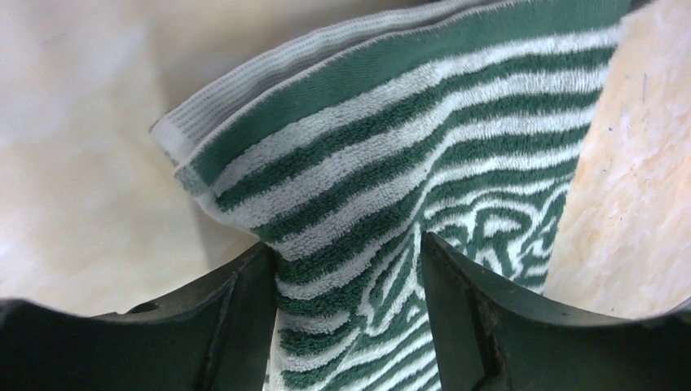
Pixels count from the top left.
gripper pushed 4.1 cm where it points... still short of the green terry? No
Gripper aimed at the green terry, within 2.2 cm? No
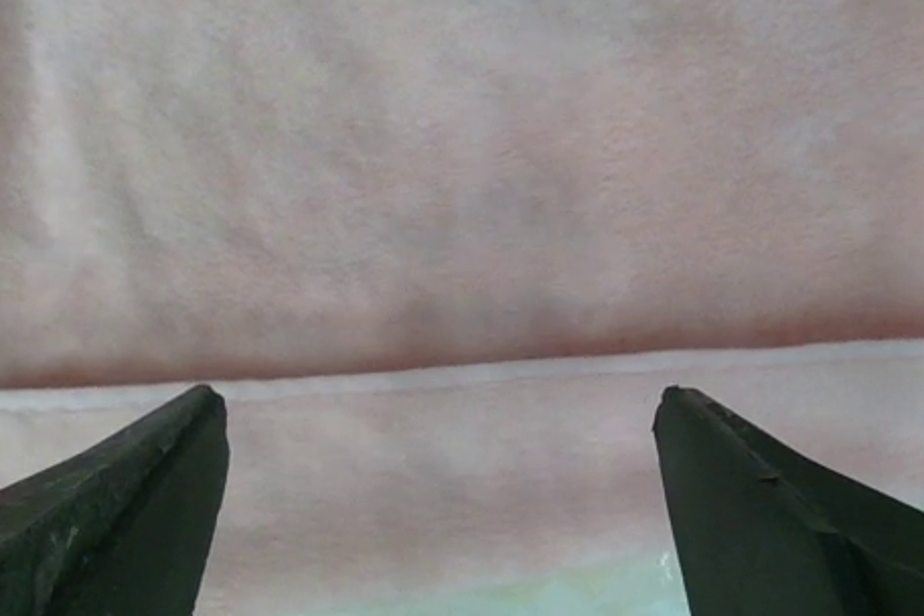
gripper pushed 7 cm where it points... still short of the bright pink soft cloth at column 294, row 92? Yes
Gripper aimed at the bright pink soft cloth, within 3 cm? No
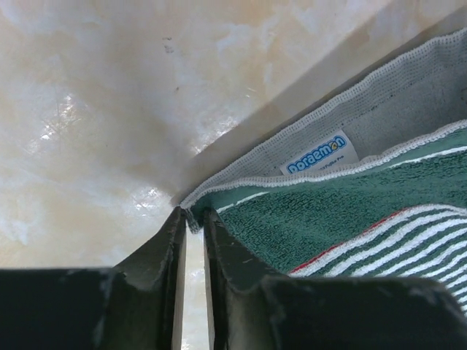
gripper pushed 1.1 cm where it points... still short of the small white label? Yes
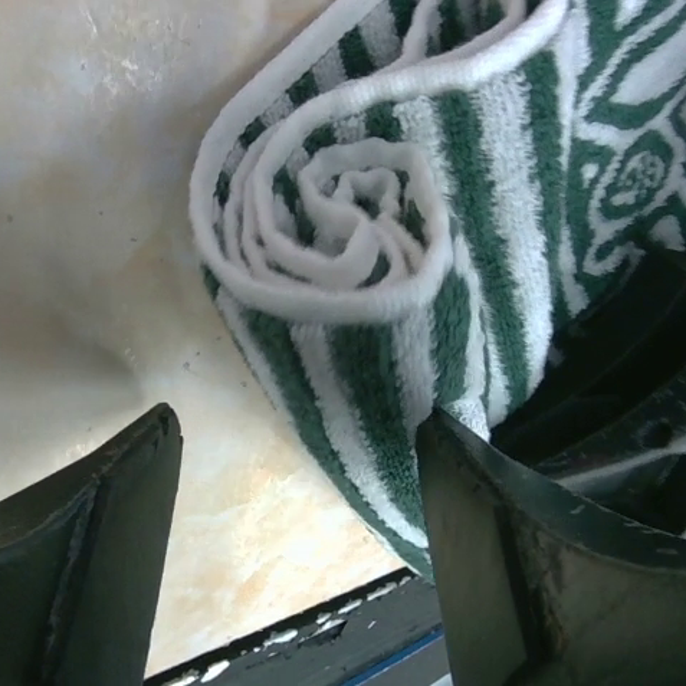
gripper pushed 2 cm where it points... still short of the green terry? Yes
